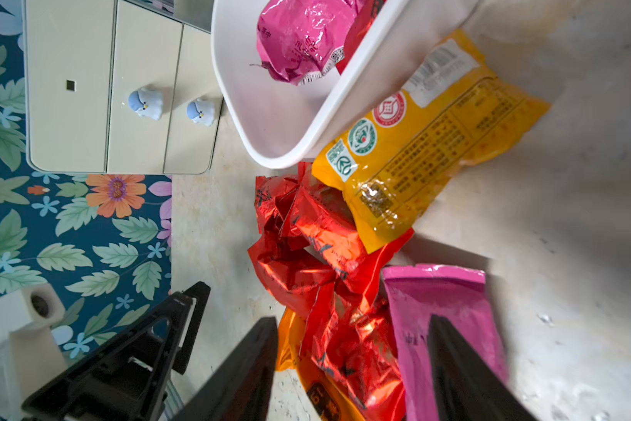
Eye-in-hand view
### For alignment with the yellow bag located at (334, 405), how should the TCP move across and up or down in its own frame? Reply in plain English.
The end effector points straight at the yellow bag located at (334, 405) after shifting 0.5 centimetres left and 10.1 centimetres down.

### What lateral offset separates the creased pink foil packet located at (429, 290) from the gripper's fingertips? Reply in plain English.
The lateral offset of the creased pink foil packet located at (429, 290) from the gripper fingertips is 4.5 centimetres right.

### Compute the x-y correction (gripper frame, no approach) needed to point the gripper at the yellow packet located at (457, 116). Reply in plain English.
Pointing the fingers straight at the yellow packet located at (457, 116) calls for a shift of 4.5 centimetres right and 6.5 centimetres up.

### How far away does the creased pink foil packet located at (429, 290) sit from the point where this was shot? Reply in plain English.
From the viewpoint of this photo, the creased pink foil packet located at (429, 290) is 13.6 centimetres away.

### how far ahead along the gripper direction is the yellow packet located at (457, 116)
Reply in plain English.
Projected onto the approach axis, the distance from the fingertips to the yellow packet located at (457, 116) comes to 4.0 centimetres.

